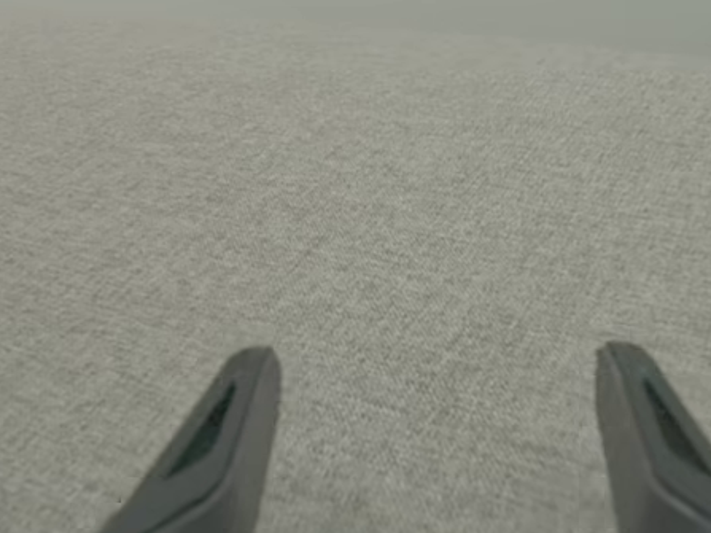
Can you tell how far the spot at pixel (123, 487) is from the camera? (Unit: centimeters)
About 12.7 cm.
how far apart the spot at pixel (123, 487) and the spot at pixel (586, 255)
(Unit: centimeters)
About 9.9 cm.
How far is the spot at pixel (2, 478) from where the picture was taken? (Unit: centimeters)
About 13.3 cm.
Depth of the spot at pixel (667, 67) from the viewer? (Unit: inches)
About 10.0 in.
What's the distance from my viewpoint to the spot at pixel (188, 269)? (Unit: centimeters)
About 17.6 cm.
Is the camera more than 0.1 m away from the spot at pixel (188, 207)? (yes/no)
Yes.
